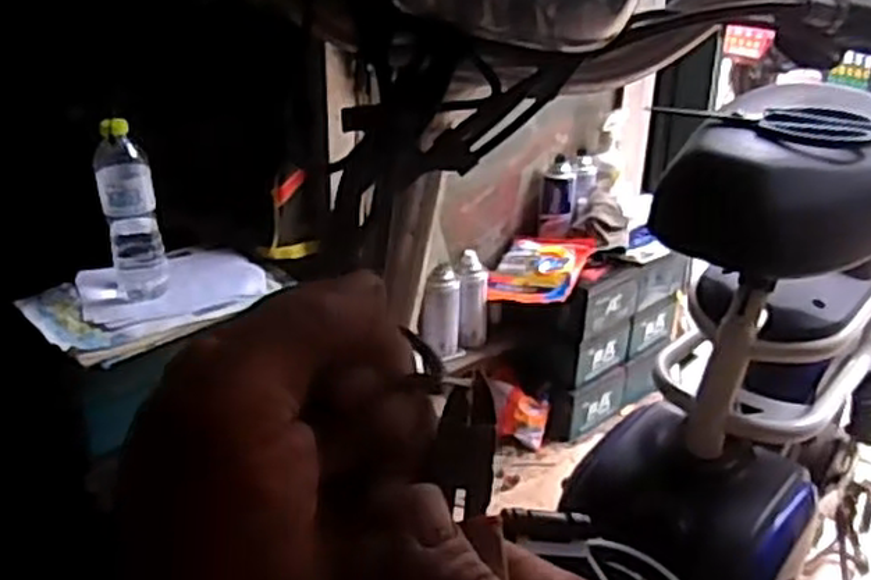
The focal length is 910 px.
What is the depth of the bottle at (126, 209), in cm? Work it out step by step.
Edge pixels: (111, 118), (147, 299)
True size ≈ 22.8 cm
Apparent size = sqrt((147 - 111)^2 + (299 - 118)^2) = 185 px
Distance = focal length * true size / apparent size = 910 * 22.8 / 185 = 112.2 cm
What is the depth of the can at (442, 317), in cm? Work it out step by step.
Edge pixels: (443, 264), (442, 360)
True size ≈ 15.4 cm
Apparent size = sqrt((443 - 442)^2 + (360 - 264)^2) = 96 px
Distance = focal length * true size / apparent size = 910 * 15.4 / 96 = 146.0 cm
